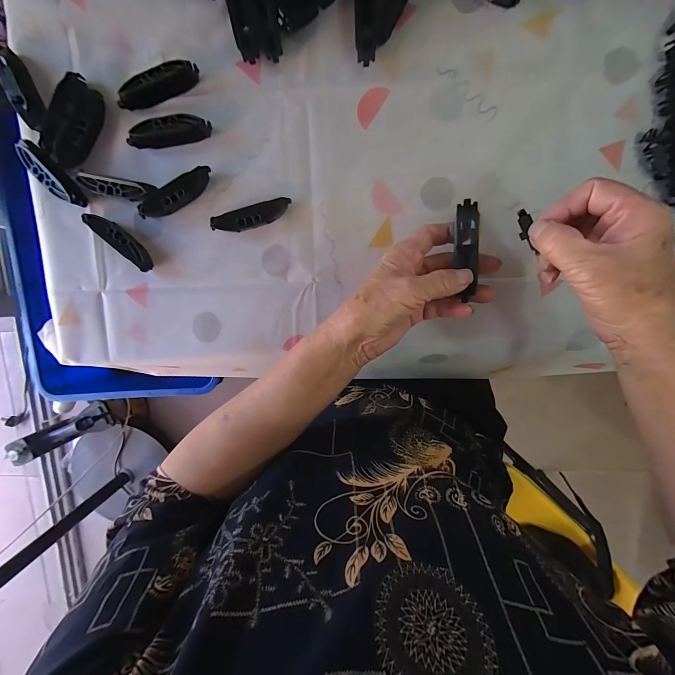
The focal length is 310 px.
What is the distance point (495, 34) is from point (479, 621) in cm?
45.4

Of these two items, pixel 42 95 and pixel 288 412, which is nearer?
pixel 288 412

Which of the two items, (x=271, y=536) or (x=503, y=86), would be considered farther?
(x=503, y=86)

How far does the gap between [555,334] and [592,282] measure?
4.97 inches

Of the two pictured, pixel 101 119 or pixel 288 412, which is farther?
pixel 101 119

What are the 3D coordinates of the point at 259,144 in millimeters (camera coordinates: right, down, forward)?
(-78, -191, 304)

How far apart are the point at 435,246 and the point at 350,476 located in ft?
0.71

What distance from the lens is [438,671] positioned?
5.84 inches

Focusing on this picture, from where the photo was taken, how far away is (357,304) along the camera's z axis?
24.1cm

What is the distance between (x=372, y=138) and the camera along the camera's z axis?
300mm

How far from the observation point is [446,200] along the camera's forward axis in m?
0.30

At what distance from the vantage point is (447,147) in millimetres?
295

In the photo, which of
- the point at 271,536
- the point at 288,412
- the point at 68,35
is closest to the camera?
the point at 271,536

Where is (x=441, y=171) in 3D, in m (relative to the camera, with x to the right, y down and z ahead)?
(0.101, -0.160, 0.298)

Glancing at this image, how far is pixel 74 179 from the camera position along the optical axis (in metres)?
0.31

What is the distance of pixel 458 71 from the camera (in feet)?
0.94

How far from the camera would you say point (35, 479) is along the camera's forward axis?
100.5 cm

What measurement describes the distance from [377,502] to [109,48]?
482mm

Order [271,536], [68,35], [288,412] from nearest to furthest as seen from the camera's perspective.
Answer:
[271,536] < [288,412] < [68,35]

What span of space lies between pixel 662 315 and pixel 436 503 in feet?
0.64

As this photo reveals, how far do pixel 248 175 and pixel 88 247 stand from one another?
0.605 feet

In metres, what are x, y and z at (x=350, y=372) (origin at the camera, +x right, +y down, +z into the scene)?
(0.011, 0.031, 0.268)

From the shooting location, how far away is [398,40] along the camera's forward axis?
0.934 feet
